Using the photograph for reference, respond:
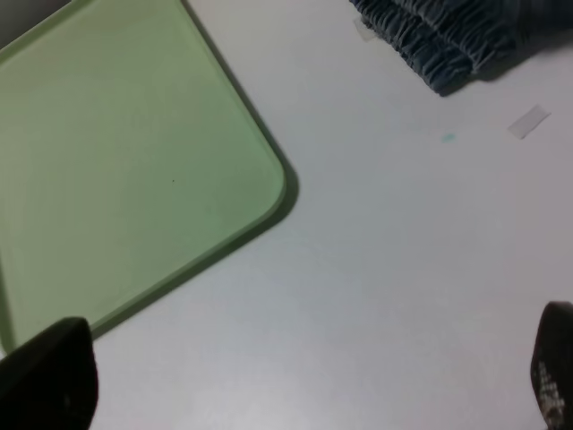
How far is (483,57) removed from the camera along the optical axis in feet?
1.241

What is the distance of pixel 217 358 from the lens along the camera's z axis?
0.371m

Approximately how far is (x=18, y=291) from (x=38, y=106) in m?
0.196

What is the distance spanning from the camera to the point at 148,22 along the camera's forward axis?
0.545m

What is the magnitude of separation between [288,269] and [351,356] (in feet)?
0.247

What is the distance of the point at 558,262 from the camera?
327 millimetres

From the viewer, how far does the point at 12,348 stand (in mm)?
430

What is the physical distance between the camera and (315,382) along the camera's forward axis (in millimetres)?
343

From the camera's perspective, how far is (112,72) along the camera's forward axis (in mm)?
531

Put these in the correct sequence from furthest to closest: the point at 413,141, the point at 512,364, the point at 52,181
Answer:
the point at 52,181 > the point at 413,141 > the point at 512,364

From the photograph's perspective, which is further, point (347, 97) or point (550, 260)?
point (347, 97)

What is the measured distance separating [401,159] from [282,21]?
185 millimetres

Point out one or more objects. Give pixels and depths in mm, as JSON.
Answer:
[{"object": "shorts", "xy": [438, 40], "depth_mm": 392}, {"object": "bench", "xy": [385, 269], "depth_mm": 359}, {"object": "tray", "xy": [115, 151], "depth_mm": 485}]

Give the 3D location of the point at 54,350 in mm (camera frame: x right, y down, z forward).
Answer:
(-36, 21, 85)

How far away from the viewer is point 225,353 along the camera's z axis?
371mm

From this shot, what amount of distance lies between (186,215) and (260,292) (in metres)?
0.094

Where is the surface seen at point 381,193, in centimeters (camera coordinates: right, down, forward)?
(6.6, -1.4, 38.4)

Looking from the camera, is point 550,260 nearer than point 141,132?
Yes
